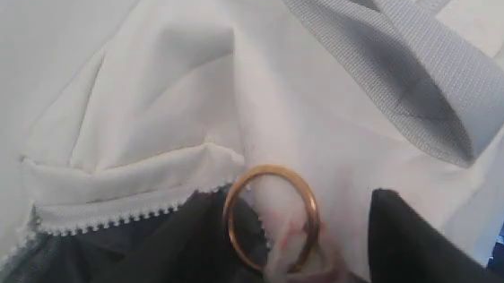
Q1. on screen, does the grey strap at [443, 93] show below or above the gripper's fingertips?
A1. above

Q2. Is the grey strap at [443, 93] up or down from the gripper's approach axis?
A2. up

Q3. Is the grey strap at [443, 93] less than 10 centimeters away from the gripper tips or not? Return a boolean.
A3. true

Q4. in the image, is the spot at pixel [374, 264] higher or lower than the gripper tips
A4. lower

